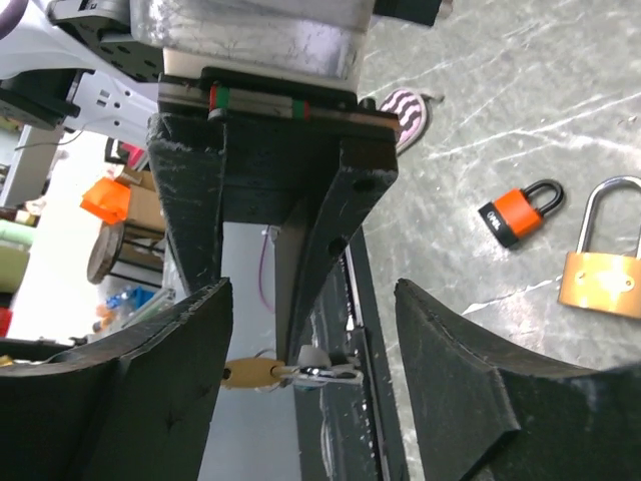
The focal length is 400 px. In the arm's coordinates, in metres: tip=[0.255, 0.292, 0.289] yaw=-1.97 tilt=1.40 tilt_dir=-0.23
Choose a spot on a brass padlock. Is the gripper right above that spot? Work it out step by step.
Brass padlock: pixel (599, 281)
Spot straight below the gripper: (554, 365)
Offset right in the image ≈ 0.051 m
Offset up in the image ≈ 0.056 m
Image right, in the arm's axes = (cos(yaw), sin(yaw)) = (cos(-1.97), sin(-1.97)) = (-0.389, -0.921)
Image up, in the arm's axes = (-sin(yaw), cos(yaw)) = (0.921, -0.389)
Move = offset right × image right + offset up × image up = 0.051 × (-0.389, -0.921) + 0.056 × (0.921, -0.389) = (0.032, -0.069) m
New position = tip + move = (0.255, 0.292) + (0.032, -0.069) = (0.287, 0.223) m
Length of the move = √(0.032² + (-0.069)²) = 0.076 m
Lined up (within 0.02 m)? 0.076 ≥ 0.02, so no
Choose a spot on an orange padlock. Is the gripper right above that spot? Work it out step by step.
Orange padlock: pixel (511, 215)
Spot straight below the gripper: (554, 365)
Offset right in the image ≈ 0.000 m
Offset up in the image ≈ 0.132 m
Image right, in the arm's axes = (cos(yaw), sin(yaw)) = (cos(-1.97), sin(-1.97)) = (-0.389, -0.921)
Image up, in the arm's axes = (-sin(yaw), cos(yaw)) = (0.921, -0.389)
Move = offset right × image right + offset up × image up = 0.000 × (-0.389, -0.921) + 0.132 × (0.921, -0.389) = (0.122, -0.051) m
New position = tip + move = (0.255, 0.292) + (0.122, -0.051) = (0.377, 0.241) m
Length of the move = √(0.122² + (-0.051)²) = 0.132 m
Lined up (within 0.02 m)? 0.132 ≥ 0.02, so no
